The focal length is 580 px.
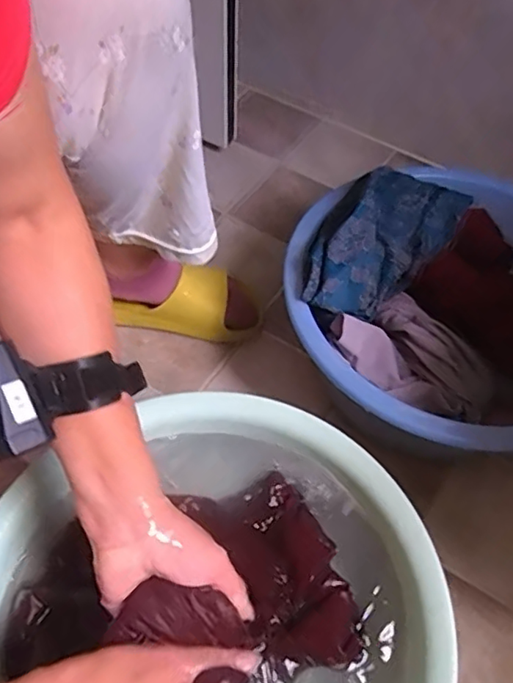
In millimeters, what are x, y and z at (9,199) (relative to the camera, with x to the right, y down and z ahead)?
(-149, -86, 354)

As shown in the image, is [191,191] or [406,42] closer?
[191,191]

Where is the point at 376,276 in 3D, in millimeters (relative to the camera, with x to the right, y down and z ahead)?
(124, -67, 595)

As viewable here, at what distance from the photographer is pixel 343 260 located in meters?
0.583

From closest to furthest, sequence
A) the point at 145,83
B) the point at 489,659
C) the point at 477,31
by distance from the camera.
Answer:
the point at 145,83, the point at 489,659, the point at 477,31

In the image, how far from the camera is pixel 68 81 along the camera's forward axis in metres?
0.352

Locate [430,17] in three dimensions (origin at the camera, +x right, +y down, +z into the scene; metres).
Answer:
(0.250, -0.465, 0.832)

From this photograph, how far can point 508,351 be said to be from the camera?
589 mm

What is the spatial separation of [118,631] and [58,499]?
16.6cm

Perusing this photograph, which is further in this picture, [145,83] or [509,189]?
[509,189]

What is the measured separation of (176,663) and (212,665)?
1.01 inches

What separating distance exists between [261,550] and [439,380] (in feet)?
0.794

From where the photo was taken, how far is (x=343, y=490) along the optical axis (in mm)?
540

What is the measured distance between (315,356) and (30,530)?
0.974ft

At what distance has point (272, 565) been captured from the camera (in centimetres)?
49.7

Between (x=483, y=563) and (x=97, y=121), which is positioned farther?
(x=483, y=563)

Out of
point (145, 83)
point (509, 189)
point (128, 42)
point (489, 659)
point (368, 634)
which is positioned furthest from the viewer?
point (509, 189)

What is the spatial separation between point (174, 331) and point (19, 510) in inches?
12.24

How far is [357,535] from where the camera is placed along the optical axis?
1.709 ft

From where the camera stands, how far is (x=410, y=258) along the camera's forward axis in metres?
0.611

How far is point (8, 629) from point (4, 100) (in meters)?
0.402

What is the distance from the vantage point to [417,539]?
48.2 centimetres

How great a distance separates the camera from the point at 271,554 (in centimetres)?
50.3
